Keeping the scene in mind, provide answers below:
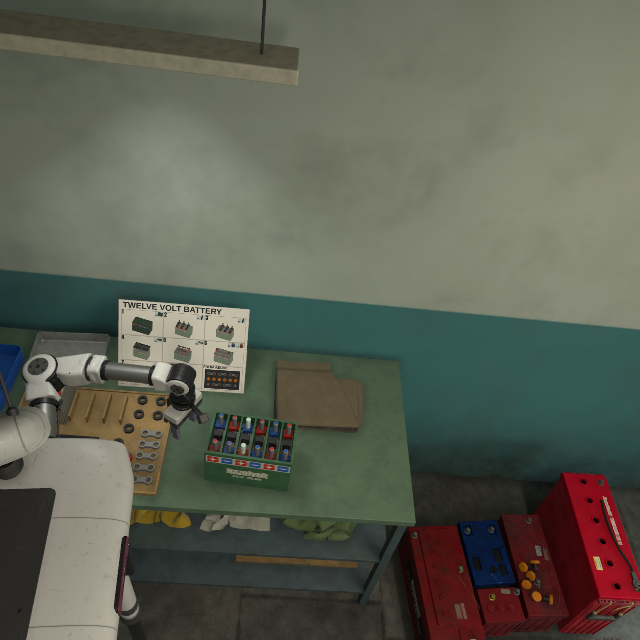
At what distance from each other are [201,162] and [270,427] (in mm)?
799

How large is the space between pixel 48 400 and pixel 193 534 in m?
0.848

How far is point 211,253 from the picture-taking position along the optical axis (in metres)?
1.909

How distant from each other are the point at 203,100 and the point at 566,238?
1.138m

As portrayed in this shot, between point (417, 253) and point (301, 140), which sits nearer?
point (301, 140)

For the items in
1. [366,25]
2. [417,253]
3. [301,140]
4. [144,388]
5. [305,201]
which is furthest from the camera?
[144,388]

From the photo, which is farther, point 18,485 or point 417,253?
point 417,253

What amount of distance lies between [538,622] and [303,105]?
2.130 m

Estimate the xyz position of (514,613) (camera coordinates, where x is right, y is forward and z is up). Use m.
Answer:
(0.743, 2.323, -1.122)

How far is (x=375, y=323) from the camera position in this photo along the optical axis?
7.022 feet

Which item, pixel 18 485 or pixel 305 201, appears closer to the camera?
pixel 18 485

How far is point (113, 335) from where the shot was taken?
2.194m

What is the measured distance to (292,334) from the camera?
218.5cm

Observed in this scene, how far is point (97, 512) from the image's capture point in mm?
1098

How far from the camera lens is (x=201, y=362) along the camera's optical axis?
6.697 feet

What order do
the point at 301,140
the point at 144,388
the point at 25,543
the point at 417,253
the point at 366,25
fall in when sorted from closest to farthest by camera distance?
the point at 25,543 → the point at 366,25 → the point at 301,140 → the point at 417,253 → the point at 144,388

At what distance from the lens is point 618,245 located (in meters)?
1.876

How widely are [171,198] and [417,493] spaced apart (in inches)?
71.22

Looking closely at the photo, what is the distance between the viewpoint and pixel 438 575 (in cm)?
237.0

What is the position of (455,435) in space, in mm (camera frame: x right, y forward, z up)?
(594, 2663, -506)

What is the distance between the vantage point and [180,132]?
1.604 metres

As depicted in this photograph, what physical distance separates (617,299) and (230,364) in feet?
4.338

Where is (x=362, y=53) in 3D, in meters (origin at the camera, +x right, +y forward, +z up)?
(0.101, 1.450, 0.636)
